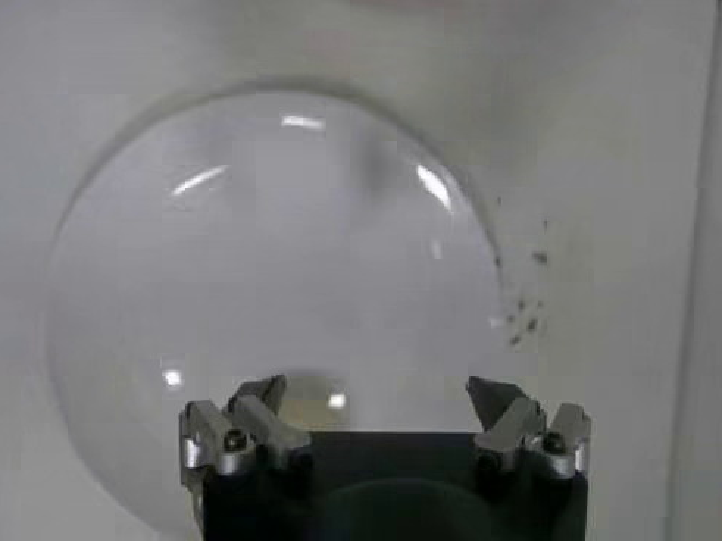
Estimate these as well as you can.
how far apart the spot at (447, 375) and the plate at pixel (262, 278)
Use a full sentence.
Answer:
The estimated distance from the plate at pixel (262, 278) to the spot at (447, 375) is 16.2 centimetres.
Quick check: how far is the spot at (718, 462) from the spot at (112, 338)? Use a full sentence.
Answer:
Measured in 3D, the distance from the spot at (718, 462) to the spot at (112, 338) is 47.3 centimetres.
Next: the spot at (652, 259) or the spot at (181, 106), which is closer to the camera? Use a full sentence.
Answer:
Between the spot at (652, 259) and the spot at (181, 106), the one more in the foreground is the spot at (181, 106).
Depth reading at the plate at pixel (262, 278)? Use a full sentence.
Answer:
In camera coordinates, the plate at pixel (262, 278) has a depth of 35.0 centimetres.
